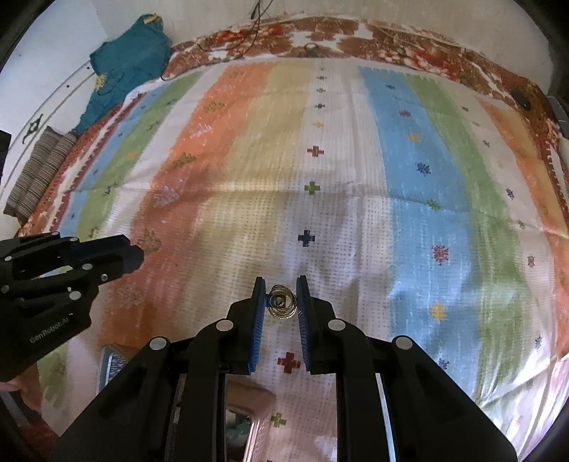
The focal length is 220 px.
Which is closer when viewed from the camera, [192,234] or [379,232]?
[379,232]

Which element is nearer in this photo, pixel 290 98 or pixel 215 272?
pixel 215 272

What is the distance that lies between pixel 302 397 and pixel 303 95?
1.356 ft

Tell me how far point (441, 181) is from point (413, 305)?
16.3cm

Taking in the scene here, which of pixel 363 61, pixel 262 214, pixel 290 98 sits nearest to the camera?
pixel 262 214

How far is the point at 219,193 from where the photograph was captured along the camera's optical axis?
247mm

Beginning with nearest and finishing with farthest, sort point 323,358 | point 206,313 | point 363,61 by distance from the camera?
1. point 323,358
2. point 206,313
3. point 363,61

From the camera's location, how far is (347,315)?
6.77 inches

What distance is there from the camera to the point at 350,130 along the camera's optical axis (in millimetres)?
267

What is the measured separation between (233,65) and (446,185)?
54.7cm

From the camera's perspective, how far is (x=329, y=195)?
222 millimetres

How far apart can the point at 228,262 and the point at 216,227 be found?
4.4 cm

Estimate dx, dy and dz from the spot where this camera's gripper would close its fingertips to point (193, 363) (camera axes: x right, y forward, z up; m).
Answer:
(-0.031, -0.072, -0.006)

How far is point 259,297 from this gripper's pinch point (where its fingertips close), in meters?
0.03

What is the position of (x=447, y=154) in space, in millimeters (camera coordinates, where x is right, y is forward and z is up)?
(239, 239, 115)

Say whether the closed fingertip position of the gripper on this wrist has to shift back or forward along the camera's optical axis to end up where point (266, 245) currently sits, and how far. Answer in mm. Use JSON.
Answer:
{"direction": "forward", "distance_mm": 82}

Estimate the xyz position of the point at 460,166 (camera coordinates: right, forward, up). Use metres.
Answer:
(0.252, 0.227, 0.095)

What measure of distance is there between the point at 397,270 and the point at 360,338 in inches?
5.38

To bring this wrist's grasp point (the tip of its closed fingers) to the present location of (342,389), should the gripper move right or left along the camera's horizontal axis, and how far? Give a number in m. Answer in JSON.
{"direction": "right", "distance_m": 0.016}

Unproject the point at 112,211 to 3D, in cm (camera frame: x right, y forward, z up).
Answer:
(-26.9, 26.2, 3.3)

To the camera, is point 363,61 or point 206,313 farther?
point 363,61

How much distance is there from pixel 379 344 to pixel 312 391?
0.12 metres

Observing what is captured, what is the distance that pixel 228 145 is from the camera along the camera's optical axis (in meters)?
0.28

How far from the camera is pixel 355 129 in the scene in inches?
10.53

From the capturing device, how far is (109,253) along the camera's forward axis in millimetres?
106

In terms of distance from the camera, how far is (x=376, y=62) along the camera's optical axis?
0.39 meters

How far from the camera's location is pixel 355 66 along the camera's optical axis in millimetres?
379
